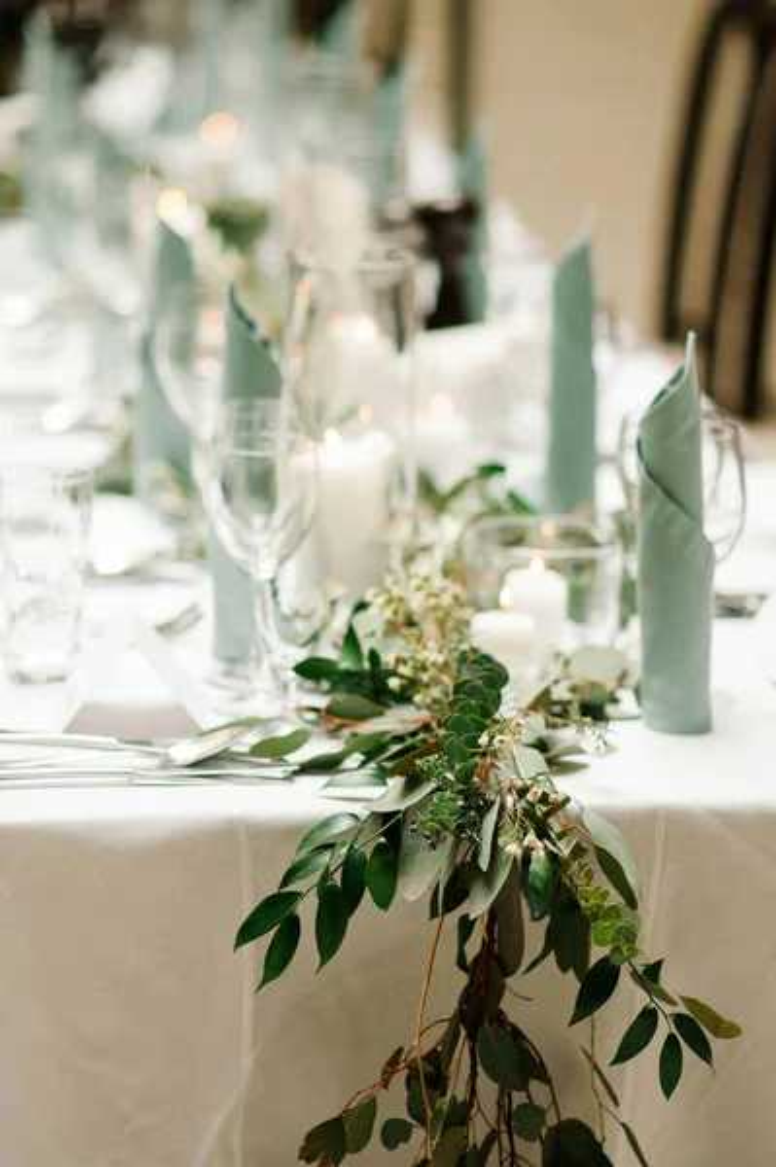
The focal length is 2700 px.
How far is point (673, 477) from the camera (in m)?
1.768
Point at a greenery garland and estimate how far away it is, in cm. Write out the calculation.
Position in the image: (475, 884)
Edges: (405, 580), (533, 1164)
Size in pixels = √((533 - 405)² + (1164 - 580)²) = 598 px
Real size ≈ 35.6 cm
Distance = focal length · real size / size in pixels = 2700 · 35.6 / 598 = 160.7 cm
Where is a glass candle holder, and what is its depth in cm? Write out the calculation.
Position in the image: (543, 584)
Edges: (465, 568), (617, 598)
Size in pixels = √((617 - 465)² + (598 - 568)²) = 155 px
Real size ≈ 11.0 cm
Distance = focal length · real size / size in pixels = 2700 · 11.0 / 155 = 191.6 cm
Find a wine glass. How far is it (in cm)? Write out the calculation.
Position in the image: (263, 512)
Edges: (251, 399), (282, 714)
Size in pixels = √((282 - 251)² + (714 - 399)²) = 317 px
Real size ≈ 21.3 cm
Distance = focal length · real size / size in pixels = 2700 · 21.3 / 317 = 181.4 cm
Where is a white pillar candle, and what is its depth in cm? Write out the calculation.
Position in the image: (354, 510)
Edges: (351, 600), (356, 440)
Size in pixels = √((356 - 351)² + (600 - 440)²) = 160 px
Real size ≈ 11.7 cm
Distance = focal length · real size / size in pixels = 2700 · 11.7 / 160 = 197.4 cm
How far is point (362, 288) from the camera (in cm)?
205.0
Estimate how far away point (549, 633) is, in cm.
188.2
